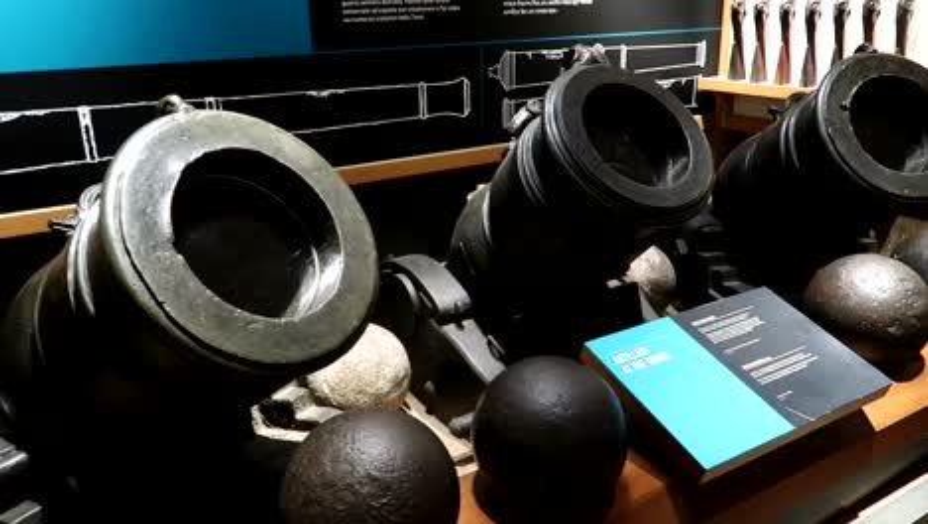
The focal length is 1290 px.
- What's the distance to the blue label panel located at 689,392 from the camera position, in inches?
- Roughly 81.2 inches.
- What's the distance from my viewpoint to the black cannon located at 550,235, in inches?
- Close to 82.4 inches.
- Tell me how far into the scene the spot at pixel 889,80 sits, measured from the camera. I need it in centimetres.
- 236.2 centimetres.
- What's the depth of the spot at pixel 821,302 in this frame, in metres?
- 2.275 metres or so.
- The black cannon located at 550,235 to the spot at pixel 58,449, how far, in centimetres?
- Somewhere around 82.3 centimetres.
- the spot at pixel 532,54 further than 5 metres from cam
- no
